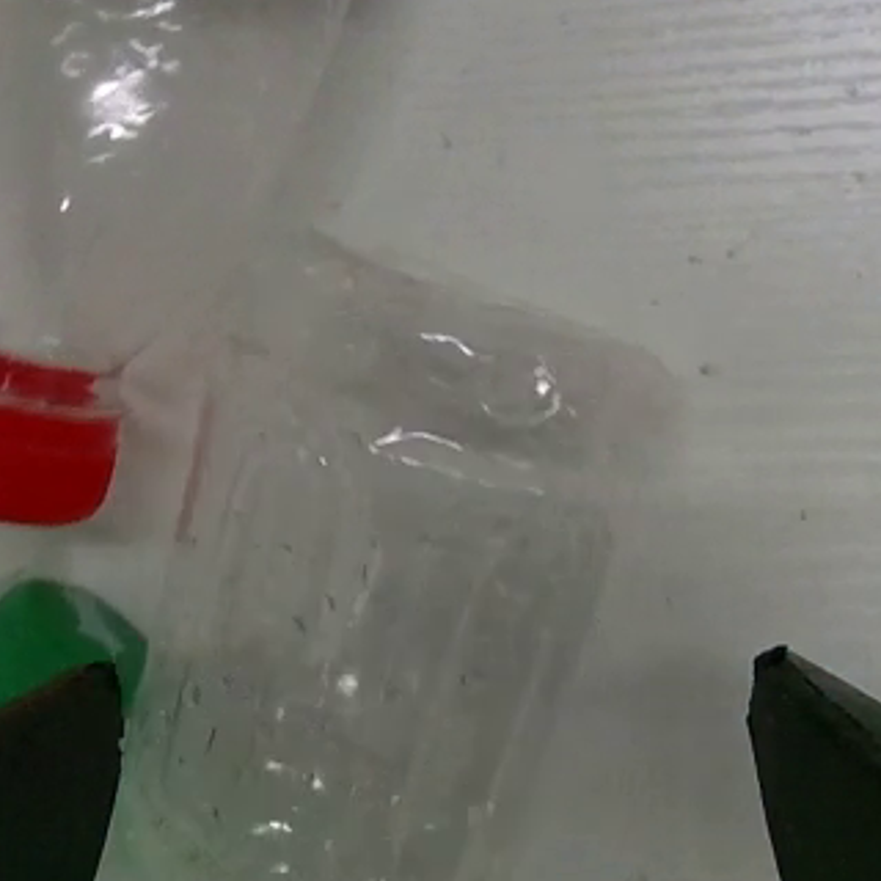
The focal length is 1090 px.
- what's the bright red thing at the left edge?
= a plastic bottle cap
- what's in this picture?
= a close-up of clear plastic items that look like bottles on a pale surface, with a red cap and something green at the left and dark gripper tips at the bottom corners.
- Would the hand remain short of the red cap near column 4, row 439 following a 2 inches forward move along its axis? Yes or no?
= no
